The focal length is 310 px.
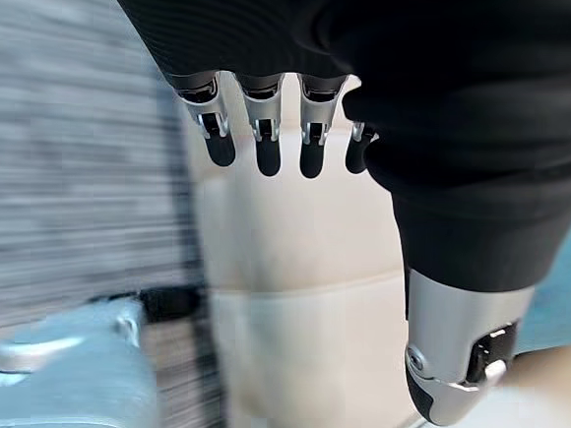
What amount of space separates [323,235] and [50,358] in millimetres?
266

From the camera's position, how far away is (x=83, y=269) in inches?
20.95

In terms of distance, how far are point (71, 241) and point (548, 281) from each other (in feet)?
2.340

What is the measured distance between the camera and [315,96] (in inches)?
5.79

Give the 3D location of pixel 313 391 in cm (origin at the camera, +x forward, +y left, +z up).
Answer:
(33.1, -3.1, -19.6)

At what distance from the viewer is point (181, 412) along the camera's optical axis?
58.0 cm

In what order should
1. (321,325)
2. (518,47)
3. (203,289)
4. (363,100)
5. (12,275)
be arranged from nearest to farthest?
(518,47)
(363,100)
(321,325)
(12,275)
(203,289)

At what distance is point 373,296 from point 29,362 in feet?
1.085

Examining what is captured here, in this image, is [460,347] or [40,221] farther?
[40,221]

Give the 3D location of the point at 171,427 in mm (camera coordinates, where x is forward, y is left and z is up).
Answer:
(570, 216, -406)

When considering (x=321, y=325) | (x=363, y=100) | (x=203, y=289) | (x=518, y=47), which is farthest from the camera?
(x=203, y=289)

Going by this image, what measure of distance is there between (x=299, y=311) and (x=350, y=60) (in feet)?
1.017

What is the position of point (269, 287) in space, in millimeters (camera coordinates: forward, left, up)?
(359, 19, -87)

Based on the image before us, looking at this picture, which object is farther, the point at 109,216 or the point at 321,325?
the point at 109,216

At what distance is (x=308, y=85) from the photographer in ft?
0.457

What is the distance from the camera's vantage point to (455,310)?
65 millimetres

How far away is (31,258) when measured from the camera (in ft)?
1.635

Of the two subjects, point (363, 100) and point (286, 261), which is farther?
point (286, 261)

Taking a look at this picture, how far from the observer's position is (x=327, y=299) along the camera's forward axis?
0.339 meters

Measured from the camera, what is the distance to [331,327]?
1.102ft

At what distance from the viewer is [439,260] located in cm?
6.3

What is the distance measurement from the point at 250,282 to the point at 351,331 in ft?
0.446

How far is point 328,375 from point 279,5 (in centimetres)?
34.9
